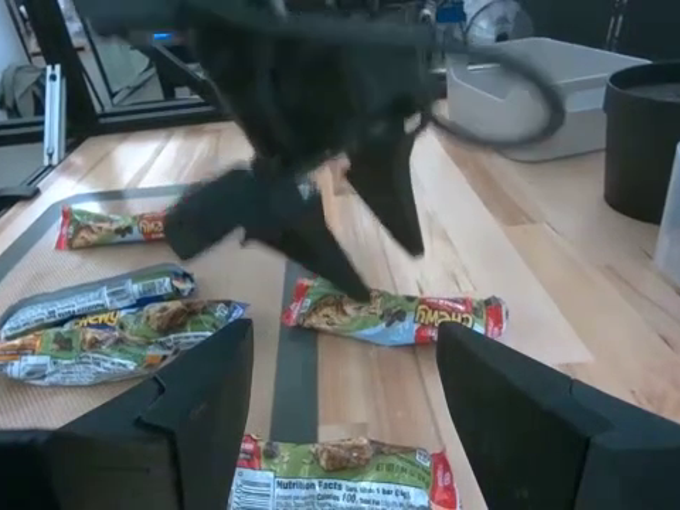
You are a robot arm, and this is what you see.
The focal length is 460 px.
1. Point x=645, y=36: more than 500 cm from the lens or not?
Nope
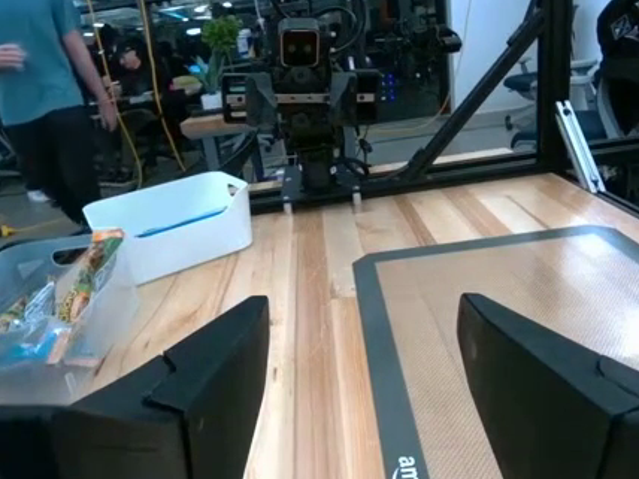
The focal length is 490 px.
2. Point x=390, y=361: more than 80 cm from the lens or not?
Nope
